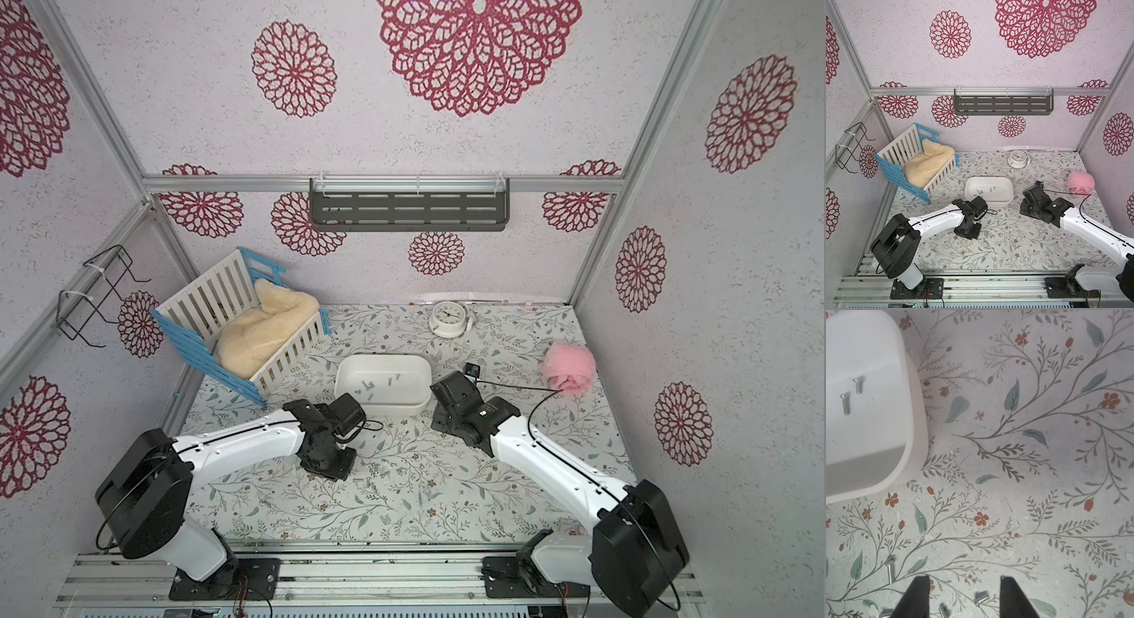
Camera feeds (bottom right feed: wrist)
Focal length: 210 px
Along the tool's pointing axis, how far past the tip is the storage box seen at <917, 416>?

Approx. 0.127 meters.

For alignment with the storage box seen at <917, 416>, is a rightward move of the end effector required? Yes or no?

no

